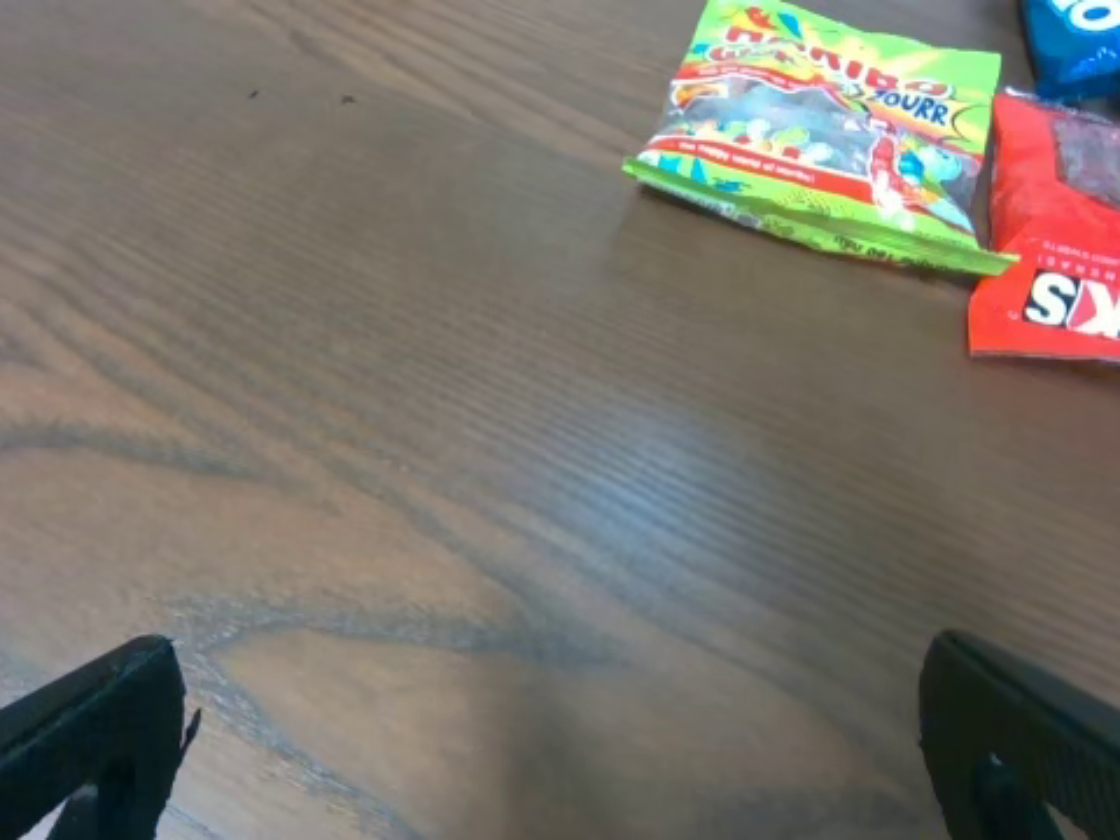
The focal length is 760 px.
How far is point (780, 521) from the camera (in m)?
0.23
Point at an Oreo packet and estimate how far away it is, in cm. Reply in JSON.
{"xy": [1102, 50], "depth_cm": 35.1}
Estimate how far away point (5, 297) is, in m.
0.24
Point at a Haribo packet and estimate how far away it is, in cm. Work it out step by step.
Location: (817, 141)
Opposite edges: (670, 93), (980, 169)
Apparent size = sqrt((980 - 670)^2 + (169 - 93)^2) = 319 px
Actual size ≈ 13.0 cm
Depth = focal length * actual size / apparent size = 760 * 13.0 / 319 = 31.0 cm
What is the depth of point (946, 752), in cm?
8.9
